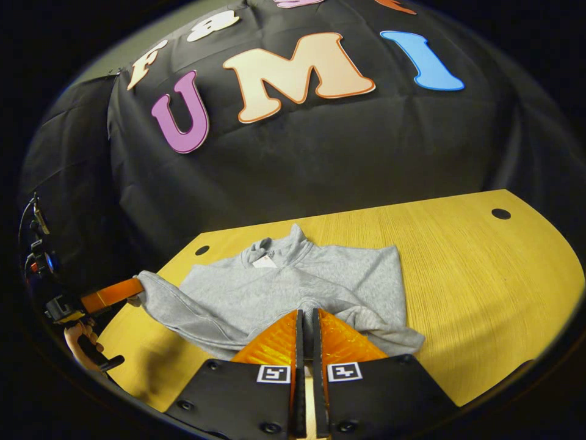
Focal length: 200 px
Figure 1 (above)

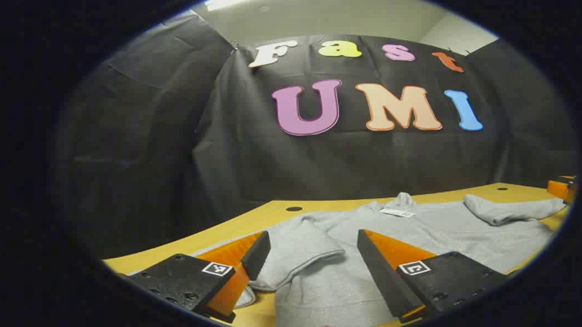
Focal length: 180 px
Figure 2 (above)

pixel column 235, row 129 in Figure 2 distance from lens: 0.778 m.
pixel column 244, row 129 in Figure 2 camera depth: 0.752 m.
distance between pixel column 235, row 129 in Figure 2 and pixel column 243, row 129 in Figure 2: 0.048 m.
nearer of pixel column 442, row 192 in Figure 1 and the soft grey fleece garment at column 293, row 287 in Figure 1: The soft grey fleece garment at column 293, row 287 in Figure 1.
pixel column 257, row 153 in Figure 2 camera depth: 0.740 m.
